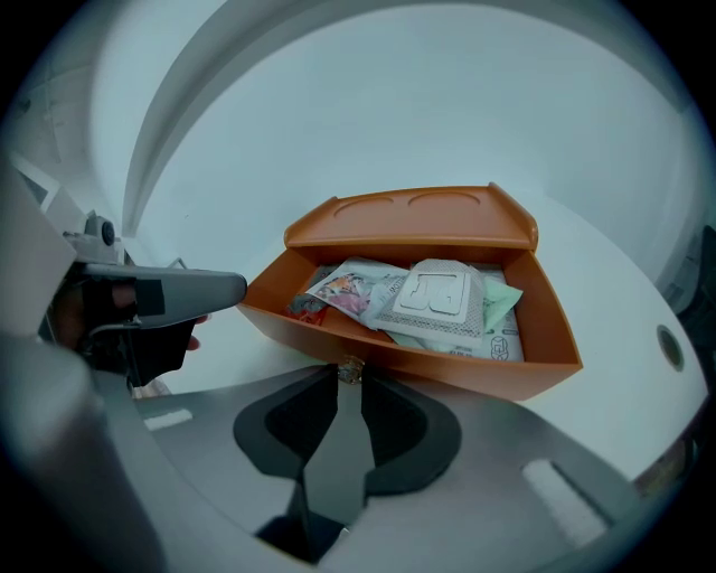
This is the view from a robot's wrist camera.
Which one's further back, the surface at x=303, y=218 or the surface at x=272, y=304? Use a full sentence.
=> Of the surface at x=303, y=218 and the surface at x=272, y=304, the camera is farther from the surface at x=303, y=218.
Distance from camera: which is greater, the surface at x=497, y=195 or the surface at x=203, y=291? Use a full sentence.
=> Looking at the surface at x=497, y=195 and the surface at x=203, y=291, the one further back is the surface at x=497, y=195.
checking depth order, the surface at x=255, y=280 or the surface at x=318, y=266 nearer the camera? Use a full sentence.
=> The nearer to the camera, of the surface at x=255, y=280 and the surface at x=318, y=266, is the surface at x=255, y=280.
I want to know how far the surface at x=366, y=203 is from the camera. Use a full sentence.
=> In this image, the depth of the surface at x=366, y=203 is roughly 23.1 cm.
